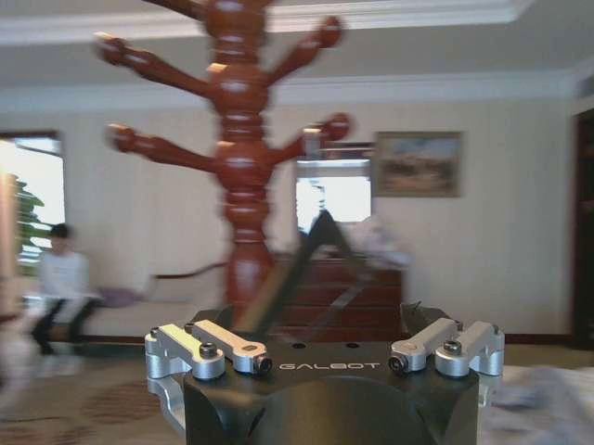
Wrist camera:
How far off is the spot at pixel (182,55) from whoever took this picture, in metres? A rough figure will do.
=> 2.8 m.
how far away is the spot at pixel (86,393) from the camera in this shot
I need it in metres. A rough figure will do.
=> 2.5 m.
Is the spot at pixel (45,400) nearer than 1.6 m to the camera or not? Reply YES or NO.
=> NO.
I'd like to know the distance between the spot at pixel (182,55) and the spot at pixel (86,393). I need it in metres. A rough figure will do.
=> 2.6 m.
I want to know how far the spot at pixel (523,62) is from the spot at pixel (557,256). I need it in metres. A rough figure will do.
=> 1.8 m.
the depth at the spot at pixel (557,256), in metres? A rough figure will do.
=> 3.4 m.
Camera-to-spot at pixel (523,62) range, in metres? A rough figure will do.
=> 3.1 m.
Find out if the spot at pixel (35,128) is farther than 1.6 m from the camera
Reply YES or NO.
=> YES.
